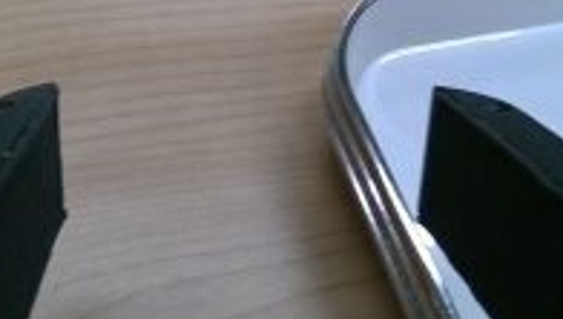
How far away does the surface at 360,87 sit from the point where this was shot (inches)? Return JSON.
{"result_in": 6.7}
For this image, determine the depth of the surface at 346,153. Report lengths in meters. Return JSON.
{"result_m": 0.145}
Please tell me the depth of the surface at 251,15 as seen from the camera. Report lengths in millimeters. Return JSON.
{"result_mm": 180}
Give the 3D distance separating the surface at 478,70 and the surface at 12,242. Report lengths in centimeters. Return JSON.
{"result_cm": 14.0}
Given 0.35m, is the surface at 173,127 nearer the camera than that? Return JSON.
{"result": true}
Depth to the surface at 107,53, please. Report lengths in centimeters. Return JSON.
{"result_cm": 16.3}
